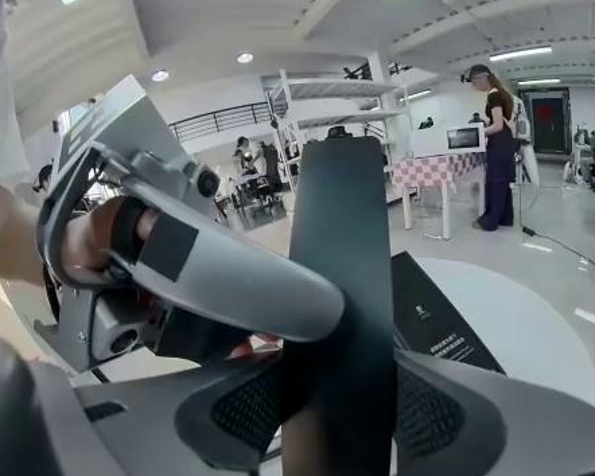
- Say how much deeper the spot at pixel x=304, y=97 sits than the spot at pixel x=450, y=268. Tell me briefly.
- 2.25 m.
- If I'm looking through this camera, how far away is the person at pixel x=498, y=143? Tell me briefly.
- 1.15 m.
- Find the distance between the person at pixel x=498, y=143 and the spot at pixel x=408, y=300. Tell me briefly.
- 2.04 m or so.
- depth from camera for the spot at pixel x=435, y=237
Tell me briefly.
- The depth is 1.67 m.
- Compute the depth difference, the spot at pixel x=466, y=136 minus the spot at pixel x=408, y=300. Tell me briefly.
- Approximately 1.03 m.
